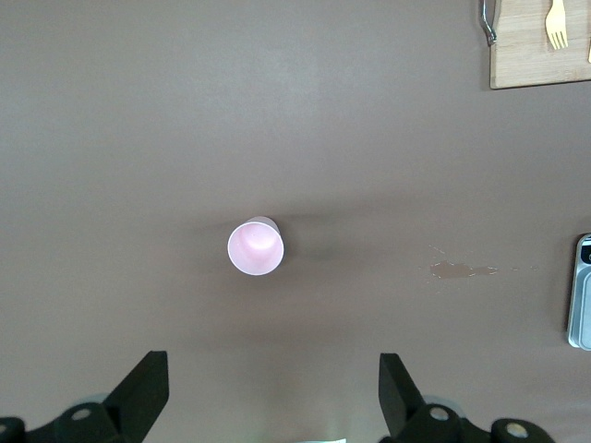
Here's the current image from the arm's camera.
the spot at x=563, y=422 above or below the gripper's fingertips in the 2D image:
Below.
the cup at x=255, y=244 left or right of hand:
Left.
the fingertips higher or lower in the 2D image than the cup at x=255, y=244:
Lower.
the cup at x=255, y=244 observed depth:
56cm.
